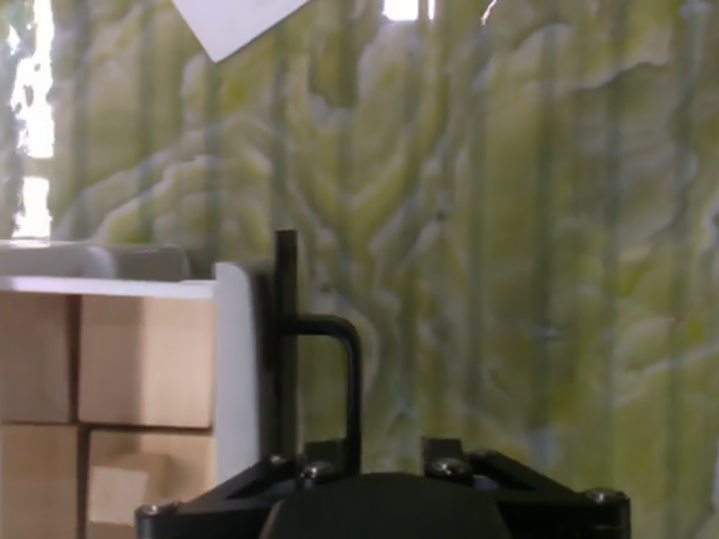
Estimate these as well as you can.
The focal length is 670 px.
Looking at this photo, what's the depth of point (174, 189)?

0.409m.

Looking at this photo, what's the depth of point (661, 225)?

0.386m.

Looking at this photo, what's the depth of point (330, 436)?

0.409m.

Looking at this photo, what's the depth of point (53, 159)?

0.414m.

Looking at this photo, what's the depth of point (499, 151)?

0.392m.

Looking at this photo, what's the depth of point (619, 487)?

0.396m.

